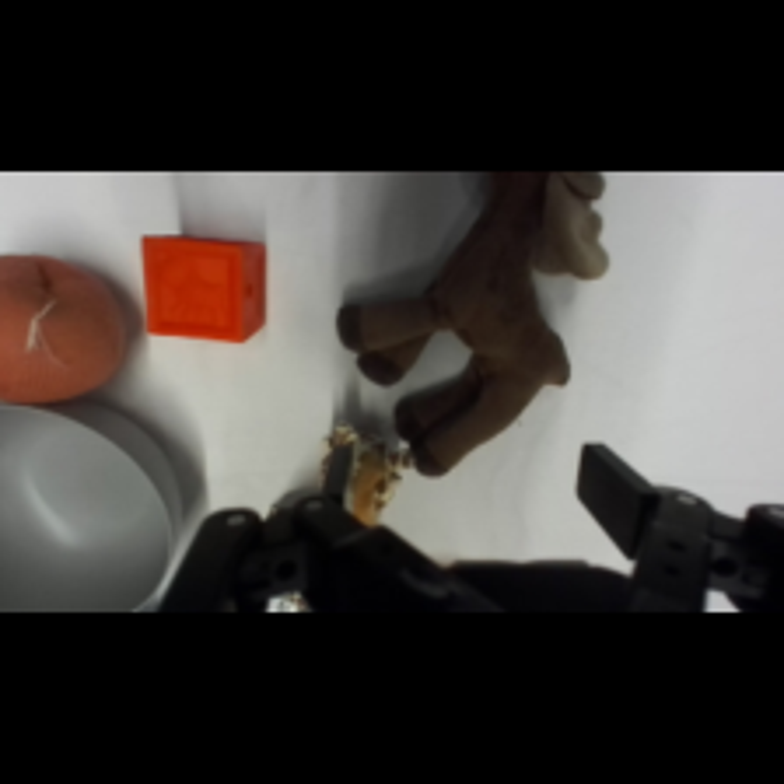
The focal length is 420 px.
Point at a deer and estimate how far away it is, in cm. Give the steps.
Position in the image: (481, 323)
Edges: (452, 257), (563, 383)
Apparent span = sqrt((563 - 452)**2 + (383 - 257)**2) = 168 px
True span ~ 10.6 cm
Distance from the camera = focal length * true span / apparent span = 420 * 10.6 / 168 = 26.5 cm
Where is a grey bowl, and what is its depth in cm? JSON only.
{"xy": [78, 498], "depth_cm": 32.9}
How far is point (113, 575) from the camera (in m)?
0.327
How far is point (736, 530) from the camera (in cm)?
10.5
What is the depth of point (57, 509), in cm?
33.1
